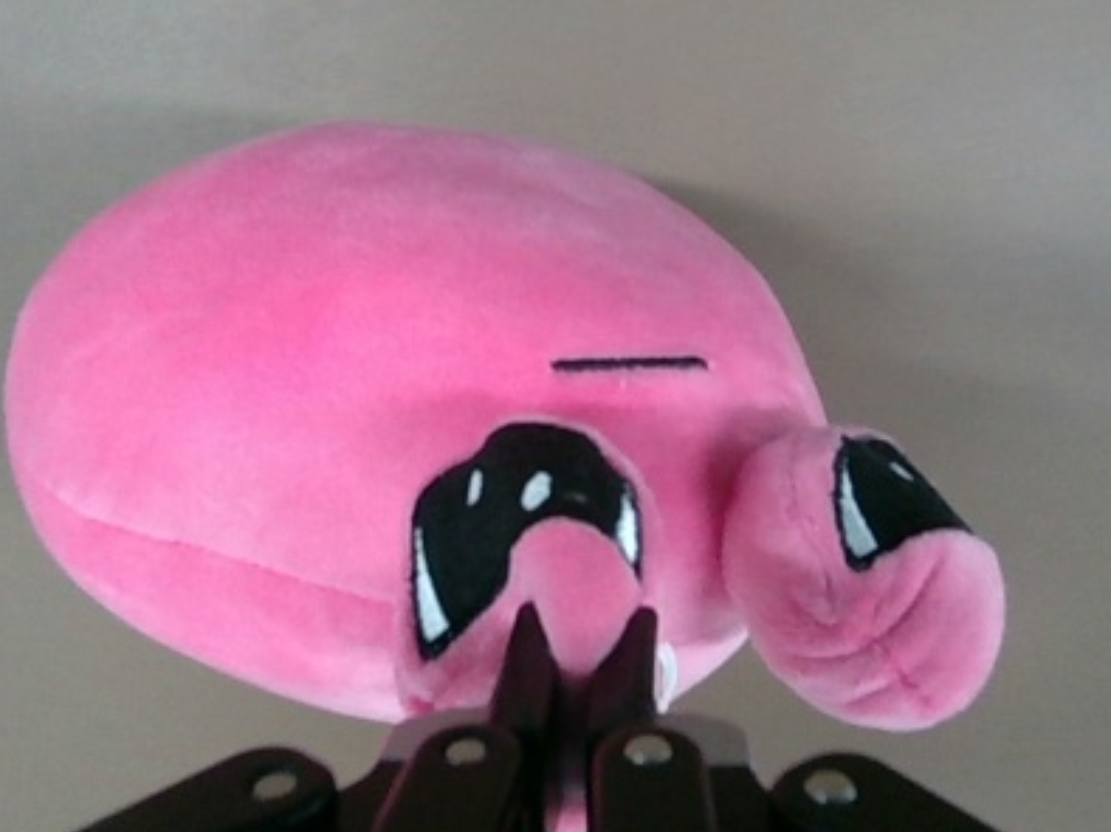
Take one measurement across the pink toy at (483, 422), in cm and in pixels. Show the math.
Actual size ≈ 18.0 cm
Edge pixels: (9, 415), (858, 429)
Size in the image = sqrt((858 - 9)^2 + (429 - 415)^2) = 849 px
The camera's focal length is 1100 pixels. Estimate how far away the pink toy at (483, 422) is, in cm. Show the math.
Distance = focal length * actual size / size in the image = 1100 * 18.0 / 849 = 23.3 cm
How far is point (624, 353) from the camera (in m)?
0.221
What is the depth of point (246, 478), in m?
0.212
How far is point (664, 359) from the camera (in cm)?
22.2
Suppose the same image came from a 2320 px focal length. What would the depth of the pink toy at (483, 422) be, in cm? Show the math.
Distance = focal length * actual size / size in the image = 2320 * 18.0 / 849 = 49.2 cm
